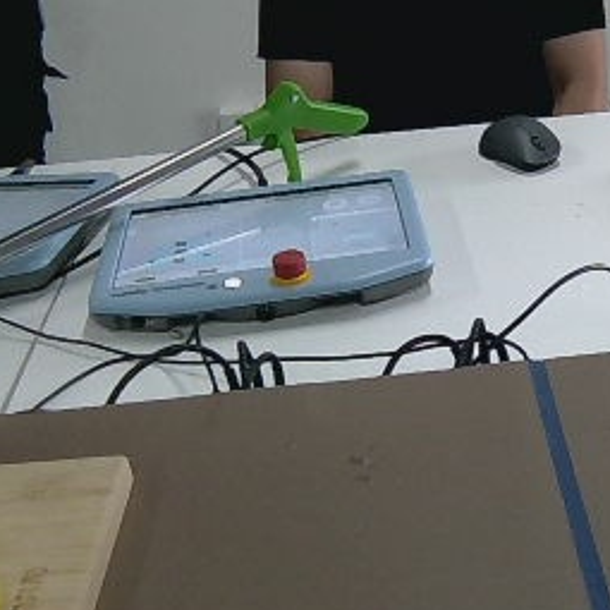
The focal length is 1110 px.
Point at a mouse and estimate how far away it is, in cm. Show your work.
Pixel: (515, 142)
Edges: (479, 143), (558, 143)
Size in pixels = 558 − 479 = 79 px
True size ≈ 8.9 cm
Distance from the camera = focal length × true size ÷ size in pixels = 1110 × 8.9 ÷ 79 = 125.1 cm
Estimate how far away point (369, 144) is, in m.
1.29
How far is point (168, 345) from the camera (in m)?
0.91
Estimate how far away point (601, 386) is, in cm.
64.9
